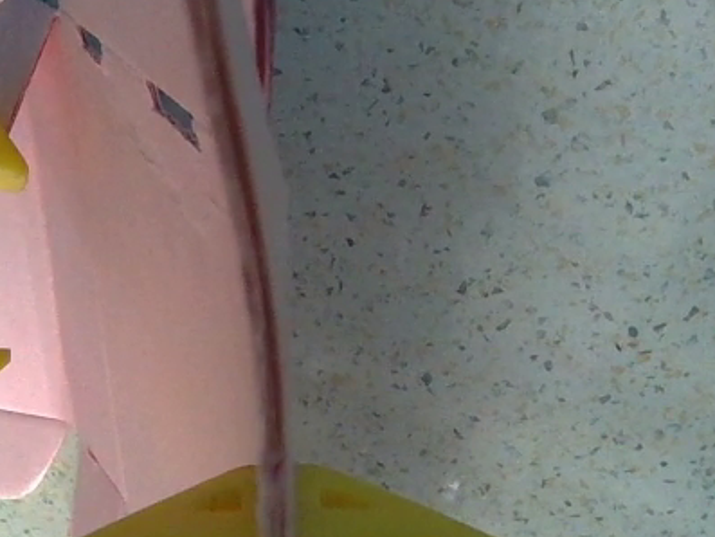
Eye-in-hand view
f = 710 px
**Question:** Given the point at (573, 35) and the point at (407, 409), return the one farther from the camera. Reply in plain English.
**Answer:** The point at (407, 409) is the farther one.

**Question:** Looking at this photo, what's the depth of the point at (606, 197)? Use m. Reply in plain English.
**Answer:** It's about 0.195 meters away.

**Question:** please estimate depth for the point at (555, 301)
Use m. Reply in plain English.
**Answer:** Approximately 0.207 meters.

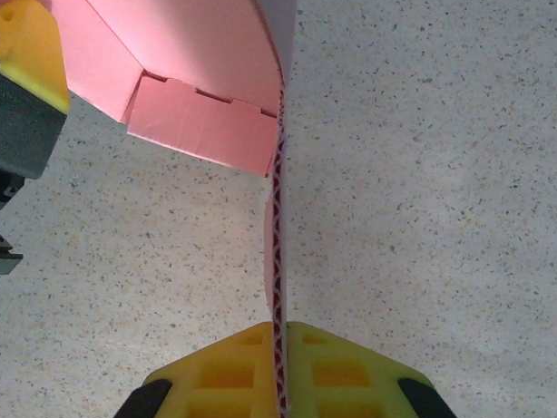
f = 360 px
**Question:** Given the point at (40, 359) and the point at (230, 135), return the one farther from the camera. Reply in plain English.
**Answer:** The point at (40, 359) is the farther one.

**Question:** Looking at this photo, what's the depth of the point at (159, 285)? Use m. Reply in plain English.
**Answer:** It's about 0.281 meters away.

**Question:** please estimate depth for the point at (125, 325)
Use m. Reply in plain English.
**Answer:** Approximately 0.284 meters.

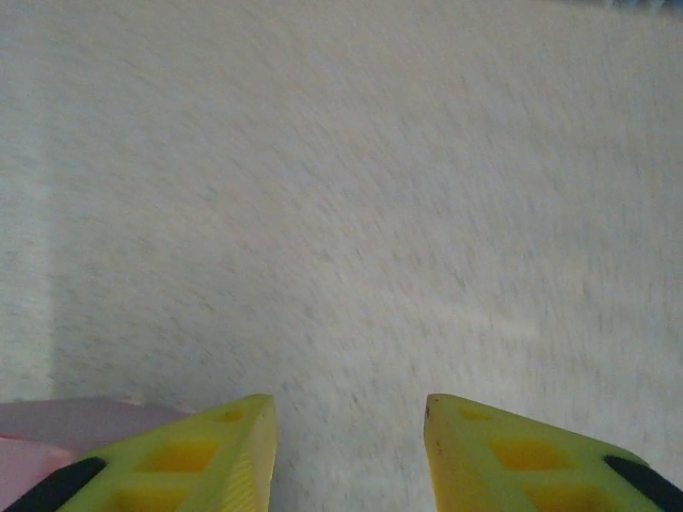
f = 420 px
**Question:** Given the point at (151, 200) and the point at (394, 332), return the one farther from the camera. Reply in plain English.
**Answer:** The point at (151, 200) is the farther one.

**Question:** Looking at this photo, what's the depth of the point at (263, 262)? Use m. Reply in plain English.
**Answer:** It's about 0.314 meters away.

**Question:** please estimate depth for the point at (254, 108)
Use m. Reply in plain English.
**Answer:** Approximately 0.355 meters.

